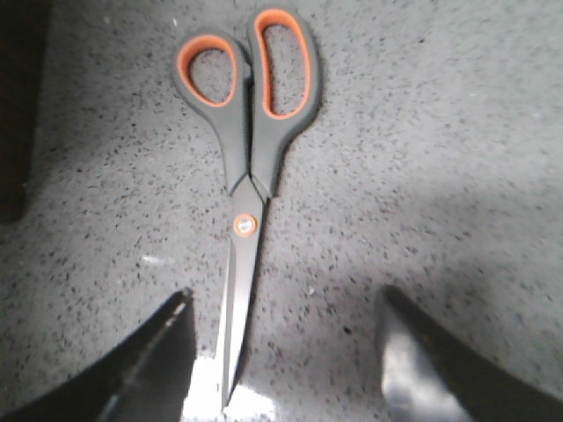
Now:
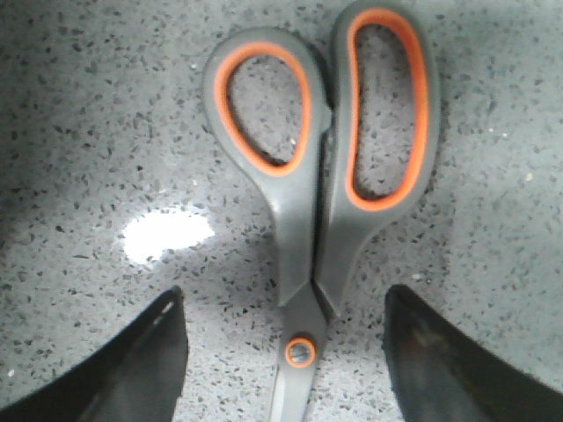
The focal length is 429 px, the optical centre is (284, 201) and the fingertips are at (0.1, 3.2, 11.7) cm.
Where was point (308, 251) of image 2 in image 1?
[243, 153]
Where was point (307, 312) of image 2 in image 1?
[246, 194]
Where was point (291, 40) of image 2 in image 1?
[222, 33]
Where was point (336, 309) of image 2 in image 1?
[268, 190]
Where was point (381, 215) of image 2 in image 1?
[289, 121]
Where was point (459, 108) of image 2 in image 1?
[335, 61]
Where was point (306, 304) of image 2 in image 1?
[246, 190]
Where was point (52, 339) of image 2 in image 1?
[68, 250]
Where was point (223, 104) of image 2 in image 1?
[184, 74]
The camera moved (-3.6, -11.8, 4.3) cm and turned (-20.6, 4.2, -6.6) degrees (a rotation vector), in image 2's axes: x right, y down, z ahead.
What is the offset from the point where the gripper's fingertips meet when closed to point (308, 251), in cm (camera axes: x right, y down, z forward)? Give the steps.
Same point in image 1: (243, 153)
Lens distortion: small
Corrected for the turn = (243, 153) rotated by (20.6, -4.2, 6.6) degrees = (220, -26)
Shift in y = -26 - 251 = -277 px
Pixels from centre = -26 - 201 = -227 px
Depth = (focal length * move down - pixels from centre * move ahead) / shift = (429 * (-11.8) - (-227) * 4.3) / (-277) = (-5062.2 - (-976.1)) / (-277) = -4086.1 / (-277) = 14.8 cm
Right of the camera = (x - centre x) * depth / focal length = (308 - 284) * 14.8 / 429 = 0.8 cm
Down from the camera = (y - centre y) * depth / focal length = (251 - 201) * 14.8 / 429 = 1.7 cm
Offset = (right, down, depth) - fingertips = (0.8, 1.7, 14.8) - (0.1, 3.2, 11.7) = (0.7, -1.5, 3.1) cm
Would the fingertips close on that exact spot? no
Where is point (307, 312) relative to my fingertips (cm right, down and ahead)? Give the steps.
Same point in image 1: (246, 194)
Lens distortion: small
Corrected for the turn = (246, 194) rotated by (20.6, -4.2, 6.6) degrees = (220, 24)
Shift in y = 24 - 312 = -288 px
Pixels from centre = 24 - 201 = -177 px
Depth = (focal length * move down - pixels from centre * move ahead) / shift = (429 * (-11.8) - (-177) * 4.3) / (-288) = (-5062.2 - (-761.1)) / (-288) = -4301.1 / (-288) = 14.9 cm
Right of the camera = (x - centre x) * depth / focal length = (307 - 284) * 14.9 / 429 = 0.8 cm
Down from the camera = (y - centre y) * depth / focal length = (312 - 201) * 14.9 / 429 = 3.9 cm
Offset = (right, down, depth) - fingertips = (0.8, 3.9, 14.9) - (0.1, 3.2, 11.7) = (0.7, 0.7, 3.2) cm
Would the fingertips close on that exact spot? no
